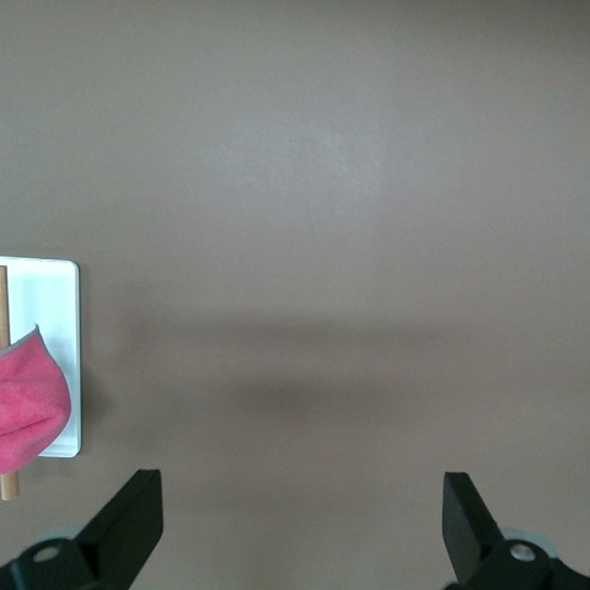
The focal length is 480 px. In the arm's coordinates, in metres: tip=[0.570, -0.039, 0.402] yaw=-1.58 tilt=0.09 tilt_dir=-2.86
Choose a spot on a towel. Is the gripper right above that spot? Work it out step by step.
Towel: at (5, 406)
Going straight down, the gripper lands at: (317, 292)
Offset right in the image ~ -0.293 m
Offset up in the image ~ -0.080 m
Image right, in the arm's axes = (cos(yaw), sin(yaw)) = (cos(-1.58), sin(-1.58)) = (-0.009, -1.000)
Image up, in the arm's axes = (-sin(yaw), cos(yaw)) = (1.000, -0.009)
Move = offset right * image right + offset up * image up = -0.293 * (-0.009, -1.000) + (-0.080) * (1.000, -0.009) = (-0.077, 0.294) m
Target = tip + move = (0.570, -0.039) + (-0.077, 0.294) = (0.493, 0.255) m
Distance to move = sqrt((-0.077)**2 + 0.294**2) = 0.304 m
Lined up (within 0.02 m)? 0.304 >= 0.02, so no
